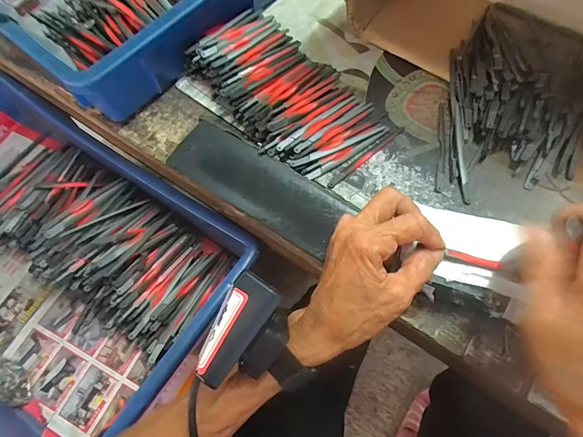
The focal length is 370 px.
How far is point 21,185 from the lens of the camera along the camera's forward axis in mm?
431

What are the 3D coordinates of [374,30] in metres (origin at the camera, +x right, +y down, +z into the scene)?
(0.093, -0.211, 0.417)

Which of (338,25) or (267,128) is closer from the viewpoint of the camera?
(267,128)

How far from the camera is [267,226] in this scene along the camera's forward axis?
32.4 centimetres

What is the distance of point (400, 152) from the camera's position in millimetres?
363

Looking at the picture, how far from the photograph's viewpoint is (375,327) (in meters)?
0.236

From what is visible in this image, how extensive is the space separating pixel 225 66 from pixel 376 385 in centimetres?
76.7

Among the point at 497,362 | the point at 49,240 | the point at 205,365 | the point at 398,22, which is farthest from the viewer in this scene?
the point at 398,22

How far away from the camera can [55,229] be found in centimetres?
39.0

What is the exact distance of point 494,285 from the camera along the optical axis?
26.4 centimetres

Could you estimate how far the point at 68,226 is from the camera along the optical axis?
0.391 meters

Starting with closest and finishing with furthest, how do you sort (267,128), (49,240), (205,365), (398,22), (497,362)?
(205,365) → (497,362) → (267,128) → (49,240) → (398,22)

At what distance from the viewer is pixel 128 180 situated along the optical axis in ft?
1.428

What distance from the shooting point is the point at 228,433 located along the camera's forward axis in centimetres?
25.7

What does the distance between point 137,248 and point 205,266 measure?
0.243 ft

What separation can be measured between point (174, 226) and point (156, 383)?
168mm

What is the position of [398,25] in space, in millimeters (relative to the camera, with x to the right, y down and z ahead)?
(121, -219, 420)

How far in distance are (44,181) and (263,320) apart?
0.351m

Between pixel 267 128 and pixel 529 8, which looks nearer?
pixel 267 128

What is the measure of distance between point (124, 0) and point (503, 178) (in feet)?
1.305

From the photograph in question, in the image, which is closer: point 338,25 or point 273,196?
point 273,196

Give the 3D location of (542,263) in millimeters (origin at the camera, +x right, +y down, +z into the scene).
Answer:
(138, 24, 204)

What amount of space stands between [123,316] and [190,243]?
102 millimetres
